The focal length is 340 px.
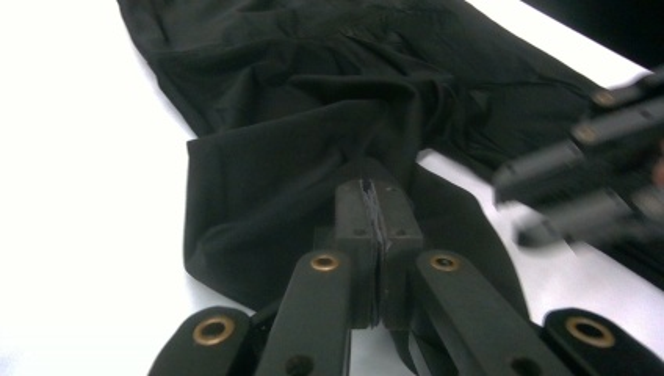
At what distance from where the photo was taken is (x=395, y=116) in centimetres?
22.4

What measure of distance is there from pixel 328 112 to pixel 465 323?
176 millimetres

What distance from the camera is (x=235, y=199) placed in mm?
181

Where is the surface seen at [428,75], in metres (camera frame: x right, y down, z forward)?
(0.073, -0.083, 0.253)

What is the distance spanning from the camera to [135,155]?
194mm

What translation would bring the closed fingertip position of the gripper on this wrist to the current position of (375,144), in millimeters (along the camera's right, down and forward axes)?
(18, -34, 105)

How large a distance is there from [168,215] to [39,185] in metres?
0.066

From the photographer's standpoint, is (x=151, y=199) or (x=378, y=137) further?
(x=378, y=137)

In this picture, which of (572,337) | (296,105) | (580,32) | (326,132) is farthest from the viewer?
(580,32)

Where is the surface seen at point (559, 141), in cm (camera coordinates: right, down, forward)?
(19.3, -3.8, 28.3)

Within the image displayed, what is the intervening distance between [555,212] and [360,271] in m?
0.117

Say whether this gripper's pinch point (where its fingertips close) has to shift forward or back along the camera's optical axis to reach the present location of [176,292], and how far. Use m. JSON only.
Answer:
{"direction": "forward", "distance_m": 0.042}

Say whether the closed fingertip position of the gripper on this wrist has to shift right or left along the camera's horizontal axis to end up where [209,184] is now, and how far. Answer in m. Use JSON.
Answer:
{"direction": "left", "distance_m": 0.074}

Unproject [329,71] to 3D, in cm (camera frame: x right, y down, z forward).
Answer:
(-0.1, -8.9, 26.0)

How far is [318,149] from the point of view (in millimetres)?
208

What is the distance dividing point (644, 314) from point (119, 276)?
0.943 feet

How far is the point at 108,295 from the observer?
0.486ft

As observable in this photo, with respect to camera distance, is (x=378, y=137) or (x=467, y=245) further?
(x=378, y=137)

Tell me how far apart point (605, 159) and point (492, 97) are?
0.162m

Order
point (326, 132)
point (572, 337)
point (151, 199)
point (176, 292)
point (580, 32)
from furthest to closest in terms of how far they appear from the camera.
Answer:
point (580, 32) → point (326, 132) → point (151, 199) → point (176, 292) → point (572, 337)

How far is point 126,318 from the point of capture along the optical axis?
0.144 meters

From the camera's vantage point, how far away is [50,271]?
0.490 ft

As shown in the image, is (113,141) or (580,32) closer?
(113,141)

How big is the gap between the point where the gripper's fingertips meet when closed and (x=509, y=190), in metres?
0.084

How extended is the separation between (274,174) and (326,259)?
12.9 centimetres

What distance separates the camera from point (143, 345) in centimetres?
14.0

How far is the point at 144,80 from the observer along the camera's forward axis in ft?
0.756
